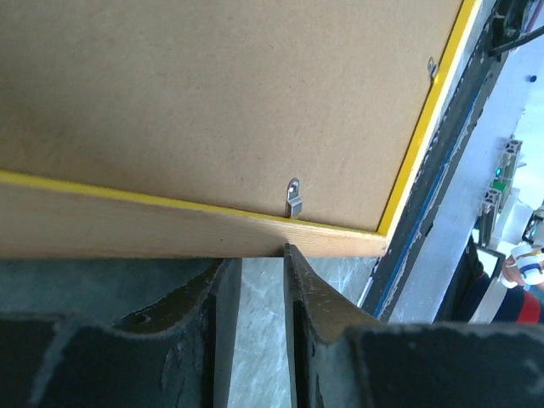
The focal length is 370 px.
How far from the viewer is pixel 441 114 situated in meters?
0.32

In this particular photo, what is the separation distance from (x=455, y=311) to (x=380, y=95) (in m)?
0.99

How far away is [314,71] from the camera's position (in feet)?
0.50

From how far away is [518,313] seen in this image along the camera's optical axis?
991 mm

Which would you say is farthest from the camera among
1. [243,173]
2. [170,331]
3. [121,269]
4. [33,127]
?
[243,173]

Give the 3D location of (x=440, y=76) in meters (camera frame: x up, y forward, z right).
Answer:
(0.089, 0.252, 0.117)

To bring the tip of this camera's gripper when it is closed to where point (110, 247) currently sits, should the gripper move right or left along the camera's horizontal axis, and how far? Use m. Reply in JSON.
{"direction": "left", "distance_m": 0.041}

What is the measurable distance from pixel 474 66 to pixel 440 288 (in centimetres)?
45.5

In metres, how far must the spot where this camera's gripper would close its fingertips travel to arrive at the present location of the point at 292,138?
0.05

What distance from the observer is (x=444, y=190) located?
1.334 feet

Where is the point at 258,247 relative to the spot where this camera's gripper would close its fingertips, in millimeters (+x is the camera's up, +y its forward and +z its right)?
(0, 2, -1)

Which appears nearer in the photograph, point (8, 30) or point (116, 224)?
point (8, 30)

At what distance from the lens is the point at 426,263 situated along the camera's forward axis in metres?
0.48

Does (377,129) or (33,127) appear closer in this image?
(33,127)

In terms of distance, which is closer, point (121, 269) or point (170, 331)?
point (170, 331)

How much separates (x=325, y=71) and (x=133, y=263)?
0.11 meters

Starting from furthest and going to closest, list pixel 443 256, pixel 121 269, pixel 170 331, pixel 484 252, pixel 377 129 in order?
pixel 484 252 → pixel 443 256 → pixel 377 129 → pixel 121 269 → pixel 170 331

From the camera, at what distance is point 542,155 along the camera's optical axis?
1702 mm

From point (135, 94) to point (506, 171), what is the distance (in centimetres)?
90.8

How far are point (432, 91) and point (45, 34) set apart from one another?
0.24 meters

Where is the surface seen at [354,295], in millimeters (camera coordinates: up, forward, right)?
(-75, 299, 67)

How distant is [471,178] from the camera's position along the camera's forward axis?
550 mm

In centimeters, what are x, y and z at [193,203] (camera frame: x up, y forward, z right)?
(0.0, 12.6, -2.7)

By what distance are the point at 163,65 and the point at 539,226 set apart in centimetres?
112.0

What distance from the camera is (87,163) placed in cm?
9.8

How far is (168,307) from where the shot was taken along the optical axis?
0.08 metres

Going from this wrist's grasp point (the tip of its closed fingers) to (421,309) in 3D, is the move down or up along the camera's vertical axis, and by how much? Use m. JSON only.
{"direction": "down", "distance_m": 0.149}
